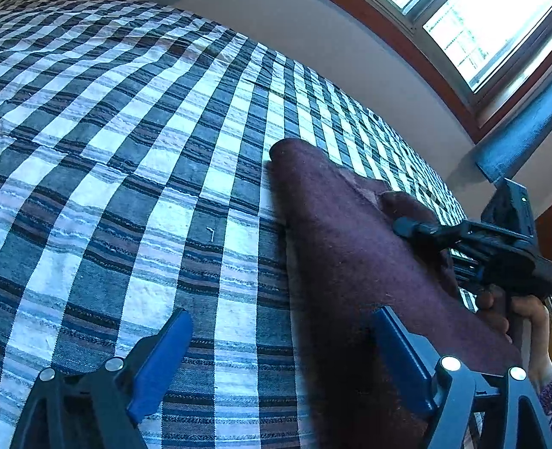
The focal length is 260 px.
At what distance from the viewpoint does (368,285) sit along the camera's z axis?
13.5cm

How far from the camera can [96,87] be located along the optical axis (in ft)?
0.517

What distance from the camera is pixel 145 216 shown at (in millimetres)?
129

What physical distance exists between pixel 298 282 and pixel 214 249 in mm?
56

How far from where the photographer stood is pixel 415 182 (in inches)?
17.66

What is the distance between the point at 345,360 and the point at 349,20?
774 mm

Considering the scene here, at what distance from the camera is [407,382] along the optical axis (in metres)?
0.072

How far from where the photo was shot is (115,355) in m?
0.080

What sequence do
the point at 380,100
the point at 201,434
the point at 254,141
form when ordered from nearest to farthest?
the point at 201,434 < the point at 254,141 < the point at 380,100

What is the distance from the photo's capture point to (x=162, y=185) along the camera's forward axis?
147mm

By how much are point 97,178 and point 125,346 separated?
0.303 feet

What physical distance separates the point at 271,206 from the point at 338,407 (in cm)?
14.0

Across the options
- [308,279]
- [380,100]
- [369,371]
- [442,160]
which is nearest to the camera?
[369,371]

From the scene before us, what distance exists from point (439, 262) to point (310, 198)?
0.436 feet

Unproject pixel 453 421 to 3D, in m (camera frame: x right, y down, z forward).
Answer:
(0.046, 0.050, 0.041)

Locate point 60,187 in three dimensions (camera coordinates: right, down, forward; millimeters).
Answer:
(-114, -21, 104)

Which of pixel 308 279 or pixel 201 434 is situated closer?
pixel 201 434

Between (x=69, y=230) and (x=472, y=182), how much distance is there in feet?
5.026

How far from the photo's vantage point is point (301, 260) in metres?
0.156

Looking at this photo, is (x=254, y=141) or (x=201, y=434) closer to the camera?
(x=201, y=434)

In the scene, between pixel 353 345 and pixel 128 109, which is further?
pixel 128 109

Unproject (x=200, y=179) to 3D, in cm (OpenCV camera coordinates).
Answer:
(-5.0, -3.0, 16.8)

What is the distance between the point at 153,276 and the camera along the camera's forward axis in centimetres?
11.1
